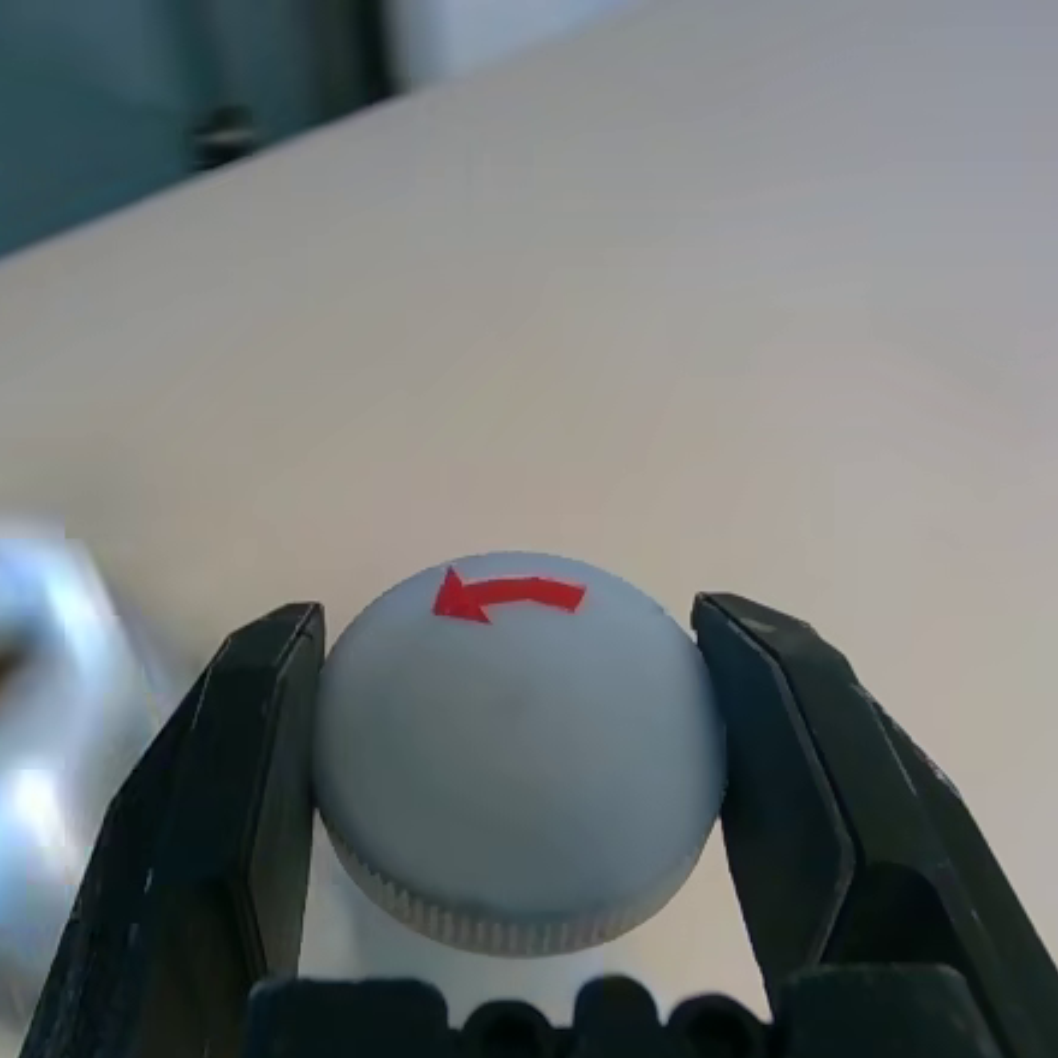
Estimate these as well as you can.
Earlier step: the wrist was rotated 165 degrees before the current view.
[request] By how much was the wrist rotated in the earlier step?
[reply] 165 degrees
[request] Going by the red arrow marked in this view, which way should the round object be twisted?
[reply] Counterclockwise, following the arrow
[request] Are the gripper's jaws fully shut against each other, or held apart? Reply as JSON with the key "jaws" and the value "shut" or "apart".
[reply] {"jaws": "apart"}
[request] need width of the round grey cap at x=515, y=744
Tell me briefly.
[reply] For the round grey cap at x=515, y=744, the width is 1.9 inches.
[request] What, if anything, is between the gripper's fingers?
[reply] A round, pale grey cap
